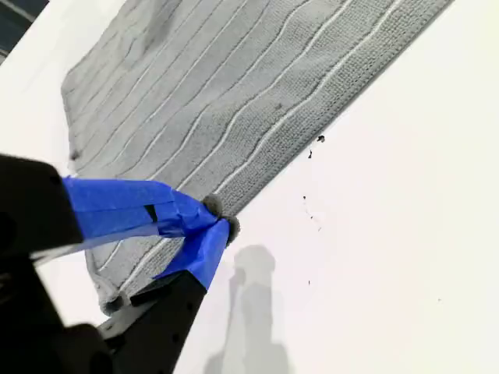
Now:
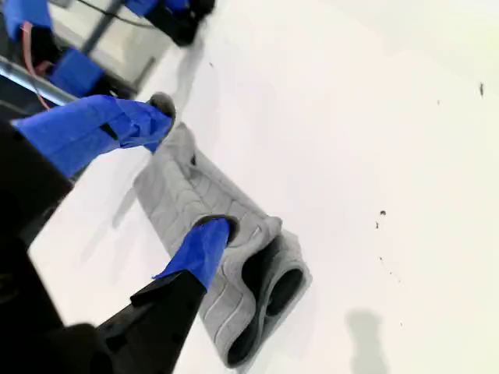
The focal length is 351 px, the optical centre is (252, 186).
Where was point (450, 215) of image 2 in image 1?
[412, 157]
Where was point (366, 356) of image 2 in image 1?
[263, 322]
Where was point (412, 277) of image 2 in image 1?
[342, 233]
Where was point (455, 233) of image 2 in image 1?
[413, 182]
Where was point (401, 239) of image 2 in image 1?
[340, 181]
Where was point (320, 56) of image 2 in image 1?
out of view
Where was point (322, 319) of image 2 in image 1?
[224, 268]
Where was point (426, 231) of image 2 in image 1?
[376, 174]
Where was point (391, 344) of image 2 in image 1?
[296, 314]
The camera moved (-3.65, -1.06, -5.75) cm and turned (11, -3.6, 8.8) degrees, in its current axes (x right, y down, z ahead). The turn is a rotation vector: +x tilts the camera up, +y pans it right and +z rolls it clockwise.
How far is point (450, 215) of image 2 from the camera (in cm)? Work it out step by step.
In image 1: (412, 157)
Lens distortion: small
With the camera's turn undone = (412, 157) rotated by (-11, 3.6, -8.8) degrees = (437, 198)
Disparity in y = 198 − 215 = -17 px
Pixels from centre = 198 − 186 = 12 px
Depth = (focal length × move down − pixels from centre × move ahead) / disparity = (351 × (-1.06) − 12 × (-5.75)) / (-17) = (-372.06 − (-69)) / (-17) = -303.06 / (-17) = 17.8 cm
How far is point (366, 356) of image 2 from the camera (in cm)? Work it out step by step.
In image 1: (263, 322)
Lens distortion: small
With the camera's turn undone = (263, 322) rotated by (-11, 3.6, -8.8) degrees = (316, 402)
Disparity in x = 316 − 366 = -50 px
Pixels from centre = 316 − 252 = 64 px
Depth = (focal length × move right − pixels from centre × move ahead) / disparity = (351 × (-3.65) − 64 × (-5.75)) / (-50) = (-1281.15 − (-368)) / (-50) = -913.15 / (-50) = 18.3 cm
